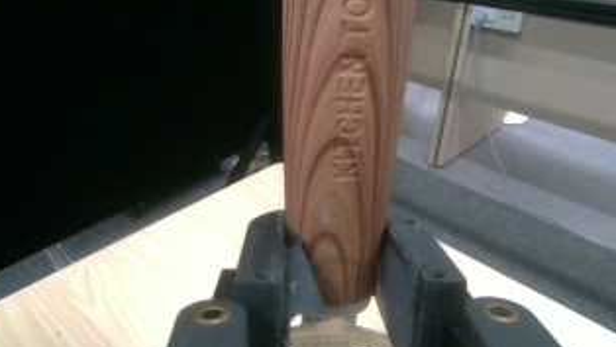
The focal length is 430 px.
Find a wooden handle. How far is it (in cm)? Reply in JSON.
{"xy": [348, 18], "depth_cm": 7.3}
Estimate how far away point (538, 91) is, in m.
1.673
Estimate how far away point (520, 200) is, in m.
1.966
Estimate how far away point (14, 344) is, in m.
0.424
